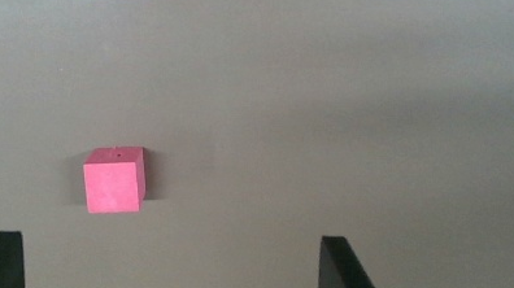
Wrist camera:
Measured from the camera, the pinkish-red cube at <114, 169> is 0.569m away.
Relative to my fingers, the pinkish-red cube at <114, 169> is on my left.
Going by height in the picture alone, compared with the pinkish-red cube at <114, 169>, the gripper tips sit lower.
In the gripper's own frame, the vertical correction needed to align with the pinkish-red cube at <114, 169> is 0.081m down.
